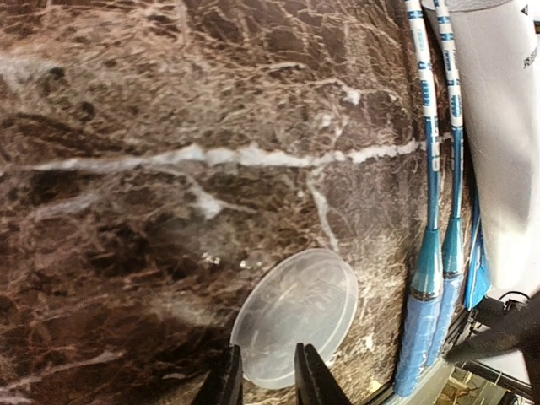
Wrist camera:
* **pixel column 449, row 366 vs pixel column 429, row 323 closest:** Pixel column 429, row 323.
* **distance pixel column 202, row 24 to pixel column 205, row 181:** 1.7 in.
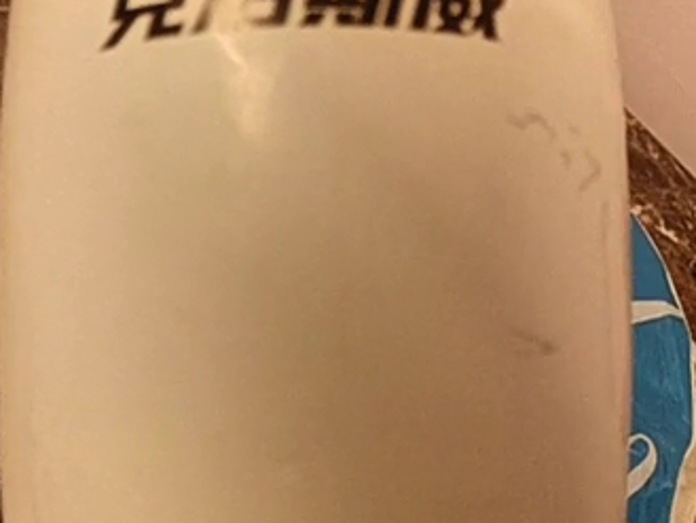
* **pixel column 669, row 136 vs pixel column 403, row 416 closest:** Pixel column 403, row 416.
* **distance pixel column 669, row 136 to pixel column 413, row 481:** 22.8 in.
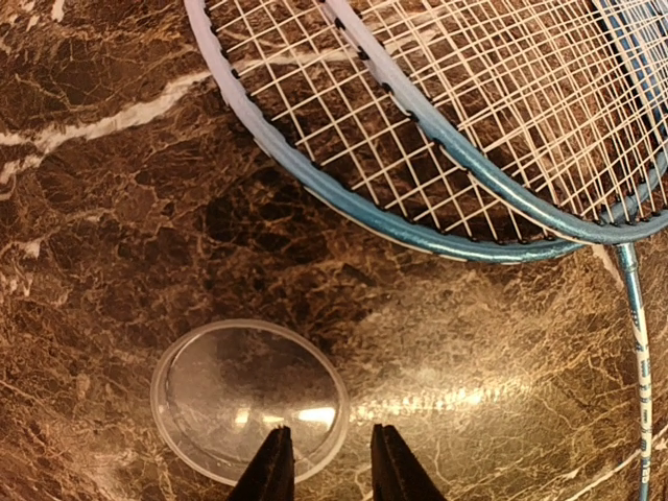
* **pixel column 430, row 466 vs pixel column 71, row 191 closest:** Pixel column 71, row 191.
* **distance pixel column 299, row 334 to pixel column 222, row 450:** 2.2 in.
